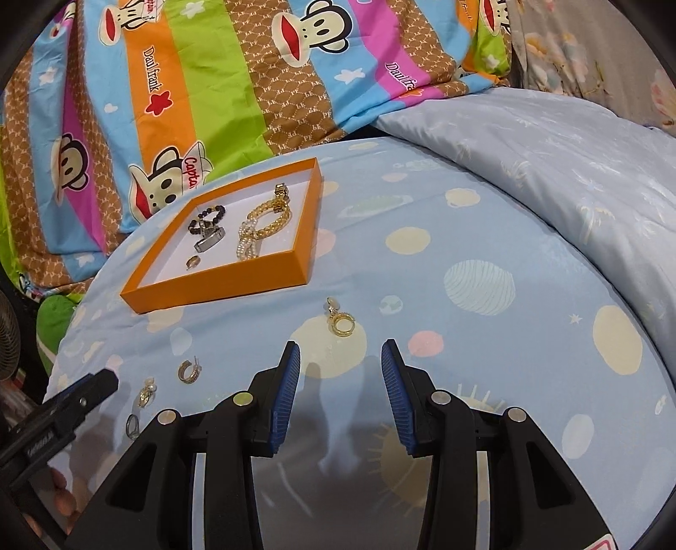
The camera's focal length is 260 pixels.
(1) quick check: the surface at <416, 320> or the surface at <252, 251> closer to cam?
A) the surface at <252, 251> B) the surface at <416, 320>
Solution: B) the surface at <416, 320>
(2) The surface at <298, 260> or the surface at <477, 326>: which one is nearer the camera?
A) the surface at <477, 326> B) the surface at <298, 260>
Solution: A) the surface at <477, 326>
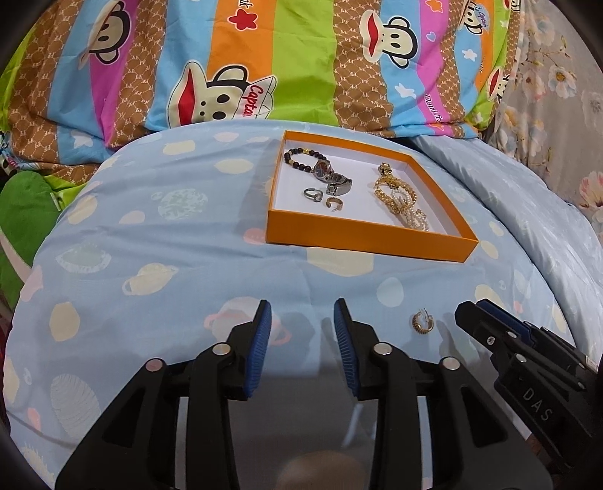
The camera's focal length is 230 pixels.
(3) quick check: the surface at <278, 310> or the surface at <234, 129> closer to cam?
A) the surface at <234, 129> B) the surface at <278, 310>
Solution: B) the surface at <278, 310>
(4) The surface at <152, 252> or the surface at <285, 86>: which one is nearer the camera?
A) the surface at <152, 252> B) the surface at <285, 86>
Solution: A) the surface at <152, 252>
